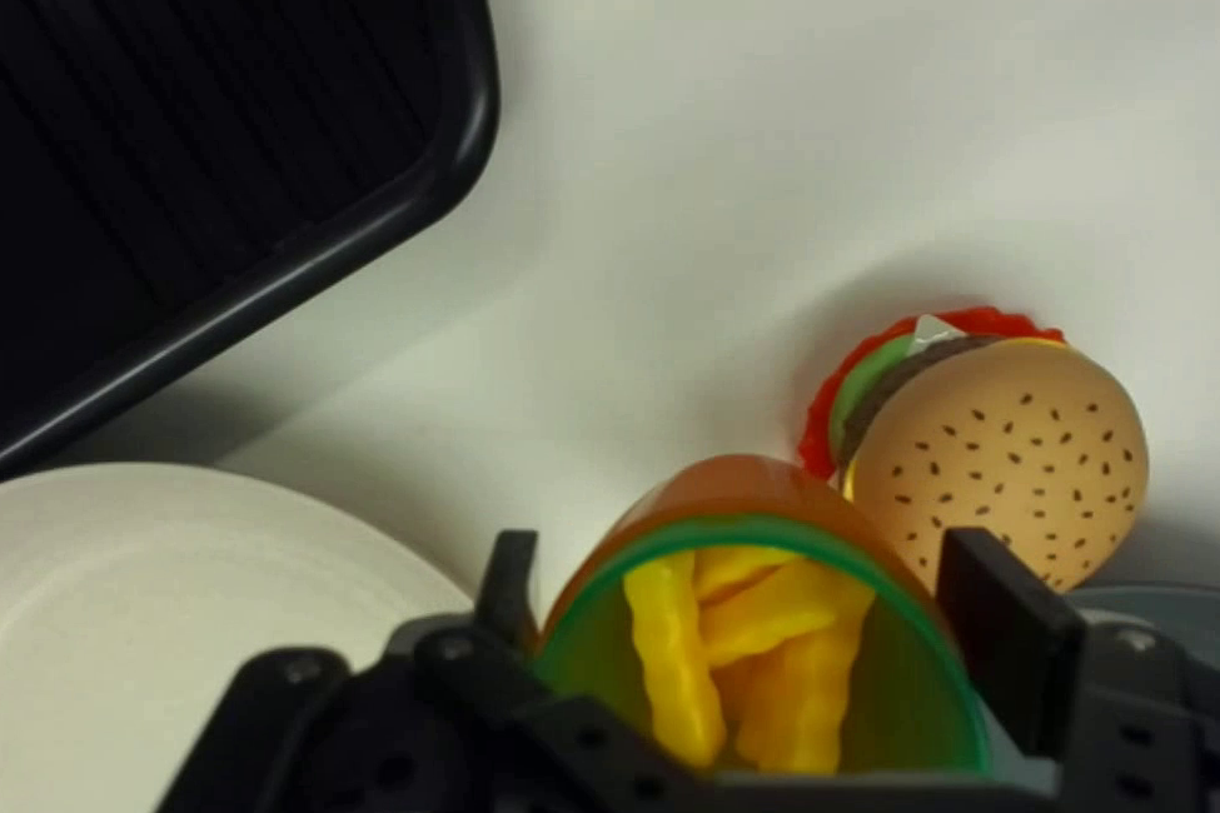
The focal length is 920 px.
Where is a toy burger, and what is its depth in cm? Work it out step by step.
Position in the image: (1005, 464)
Edges: (868, 338), (1105, 559)
Size in the image = √((1105 - 868)² + (559 - 338)²) = 324 px
Actual size ≈ 7.9 cm
Depth = focal length × actual size / size in the image = 920 × 7.9 / 324 = 22.4 cm
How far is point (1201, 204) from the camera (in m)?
0.244
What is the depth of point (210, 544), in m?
0.280
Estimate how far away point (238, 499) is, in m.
0.260
